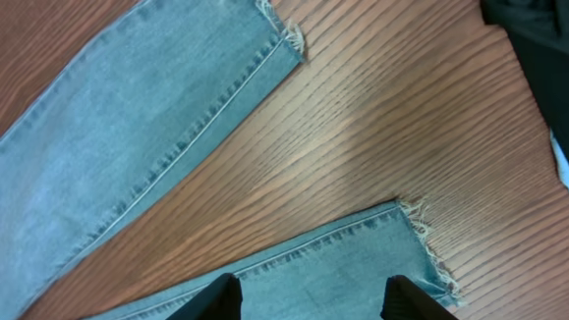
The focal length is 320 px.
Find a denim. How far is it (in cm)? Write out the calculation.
Position in the image: (167, 80)
Edges: (54, 81), (159, 198)
Apparent span = √((159 - 54)² + (198 - 81)²) = 157 px
Real span ≈ 15.2 cm
Distance = focal length · real span / apparent span = 320 · 15.2 / 157 = 31.0 cm
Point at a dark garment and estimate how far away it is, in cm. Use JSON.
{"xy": [568, 33], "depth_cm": 22.9}
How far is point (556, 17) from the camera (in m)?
0.227
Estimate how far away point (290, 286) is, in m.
0.339
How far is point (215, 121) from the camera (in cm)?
30.2
